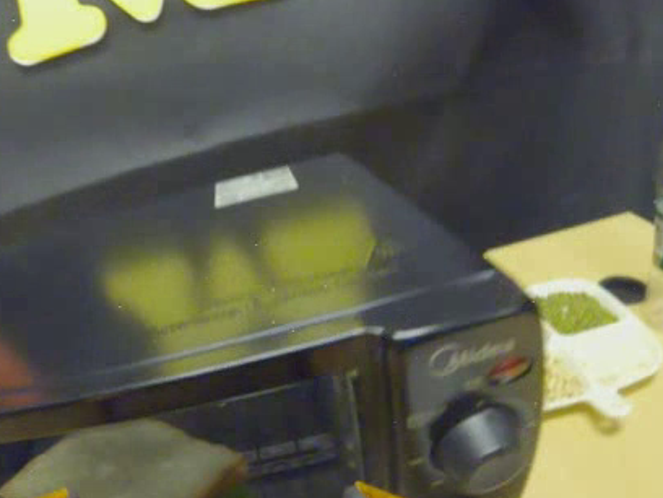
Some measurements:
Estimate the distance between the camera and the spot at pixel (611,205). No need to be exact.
27 in
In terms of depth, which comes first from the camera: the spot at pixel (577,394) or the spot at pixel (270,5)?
the spot at pixel (577,394)
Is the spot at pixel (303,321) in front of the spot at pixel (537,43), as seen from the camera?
yep
